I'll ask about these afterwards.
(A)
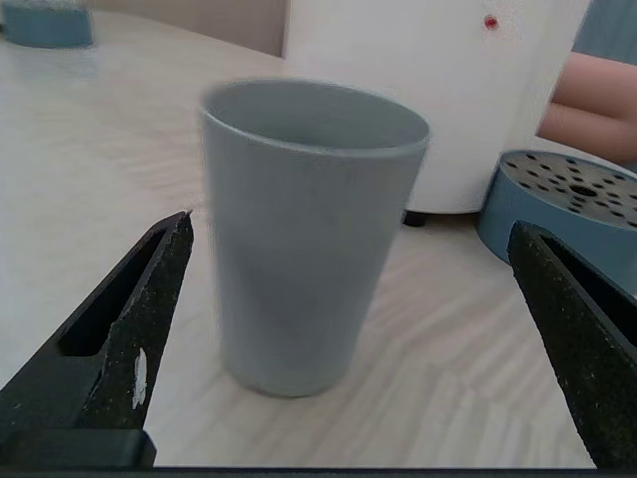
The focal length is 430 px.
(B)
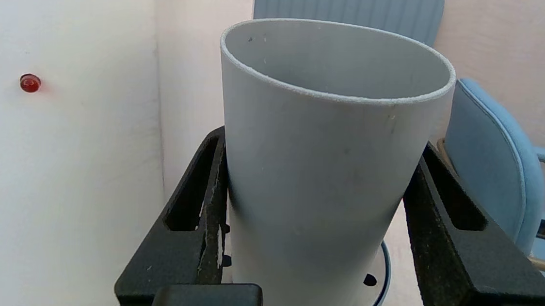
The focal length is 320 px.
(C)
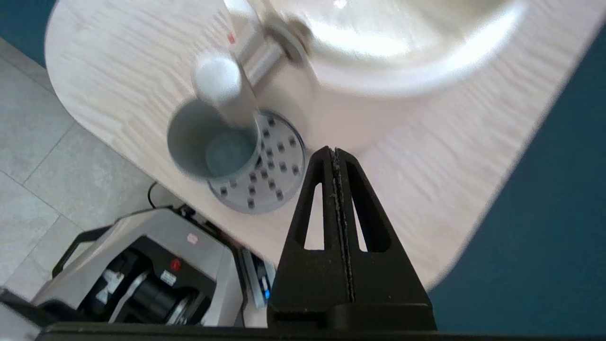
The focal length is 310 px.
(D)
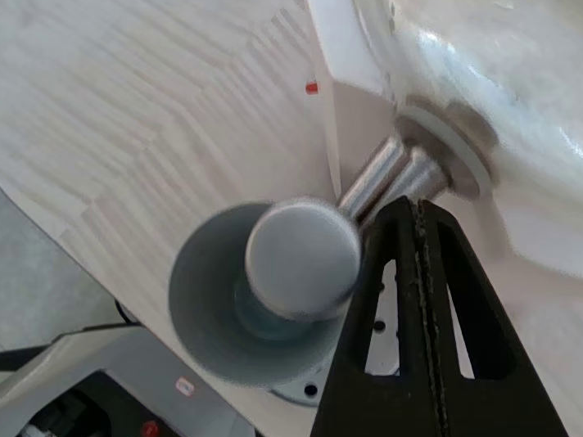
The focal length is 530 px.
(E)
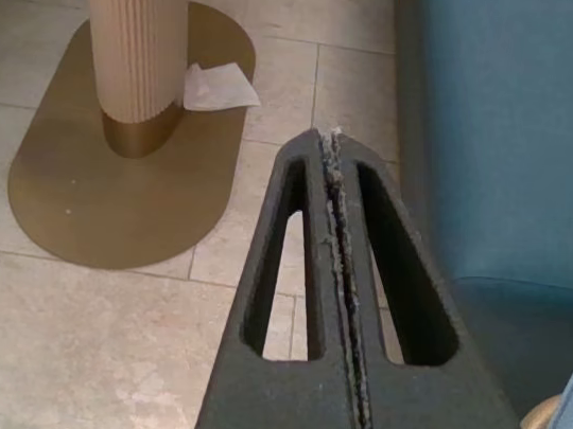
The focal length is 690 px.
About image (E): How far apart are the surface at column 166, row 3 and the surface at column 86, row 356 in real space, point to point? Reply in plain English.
Roughly 54.1 cm in a straight line.
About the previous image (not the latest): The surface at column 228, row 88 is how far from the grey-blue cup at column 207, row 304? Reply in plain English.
My estimate is 21.8 cm.
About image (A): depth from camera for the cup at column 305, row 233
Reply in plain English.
About 13.2 cm from the camera.
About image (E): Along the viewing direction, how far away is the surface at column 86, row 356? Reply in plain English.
98.4 cm or so.
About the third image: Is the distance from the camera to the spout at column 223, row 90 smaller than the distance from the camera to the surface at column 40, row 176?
yes
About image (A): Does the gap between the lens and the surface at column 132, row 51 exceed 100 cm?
no
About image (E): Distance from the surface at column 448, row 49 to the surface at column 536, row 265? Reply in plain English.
It comes to 31.9 cm.
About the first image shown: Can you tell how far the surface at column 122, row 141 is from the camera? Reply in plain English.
Approximately 38.8 cm.
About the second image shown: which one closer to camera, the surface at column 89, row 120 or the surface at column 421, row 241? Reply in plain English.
Should be the surface at column 421, row 241.
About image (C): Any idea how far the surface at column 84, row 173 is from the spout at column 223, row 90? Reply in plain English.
Roughly 122.3 cm.
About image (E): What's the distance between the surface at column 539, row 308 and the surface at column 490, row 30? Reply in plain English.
Close to 37.6 cm.
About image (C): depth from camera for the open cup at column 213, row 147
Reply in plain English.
Its depth is about 33.6 cm.
